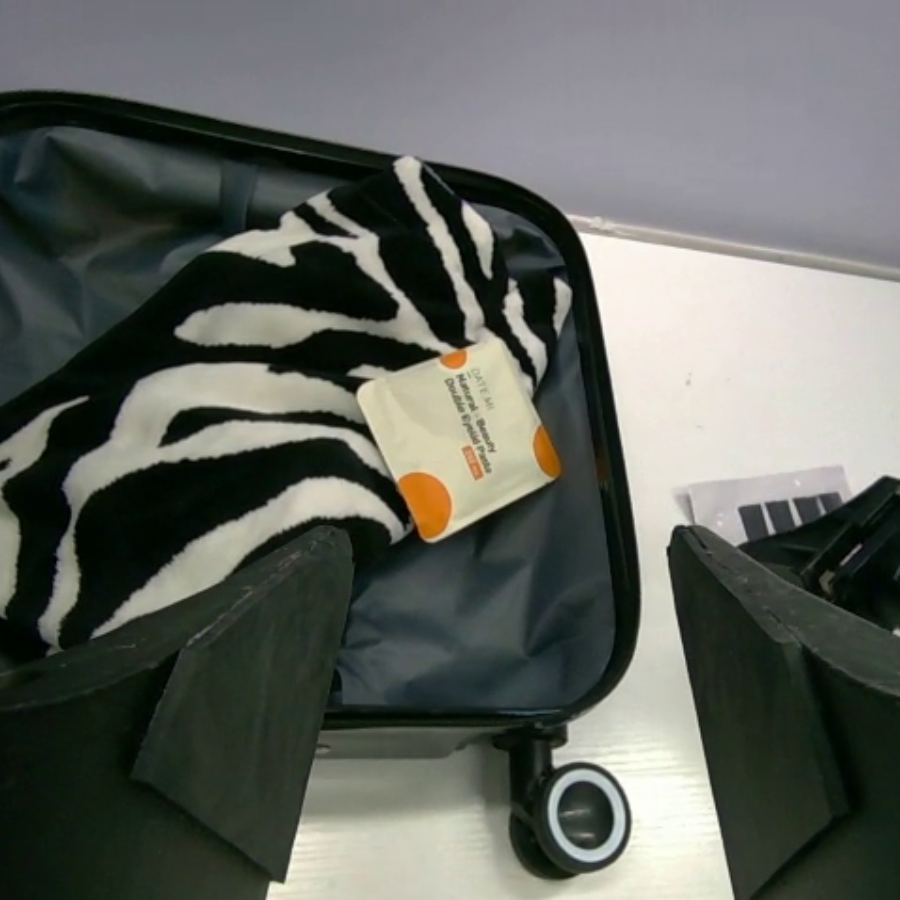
Question: To land on the zebra-print cloth seen at column 202, row 433, should the wheel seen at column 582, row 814 move up or down on screen?
(A) up
(B) down
Answer: A

Question: With the packet as the reference, is the wheel down or up on screen?
(A) down
(B) up
Answer: A

Question: Looking at this photo, which direction (right or left) should the gripper shift to line up with the packet?
(A) left
(B) right
Answer: A

Question: gripper needs to line up with the zebra-print cloth seen at column 202, row 433. which way should it move sideways, left or right?
(A) left
(B) right
Answer: A

